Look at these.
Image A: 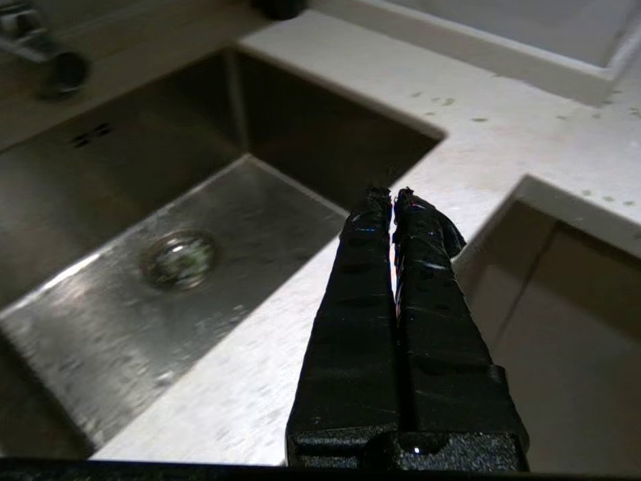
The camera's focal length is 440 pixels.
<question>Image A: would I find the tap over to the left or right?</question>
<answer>Left.</answer>
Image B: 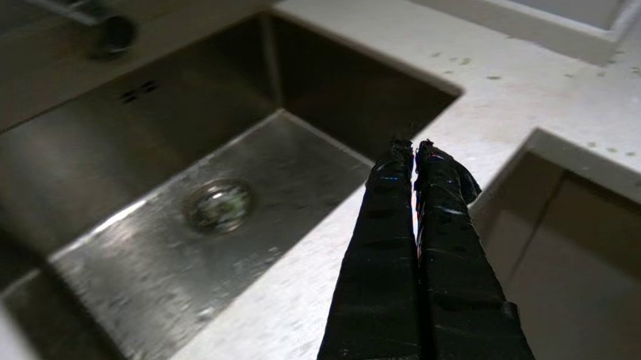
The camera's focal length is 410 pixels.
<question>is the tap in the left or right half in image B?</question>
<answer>Left.</answer>
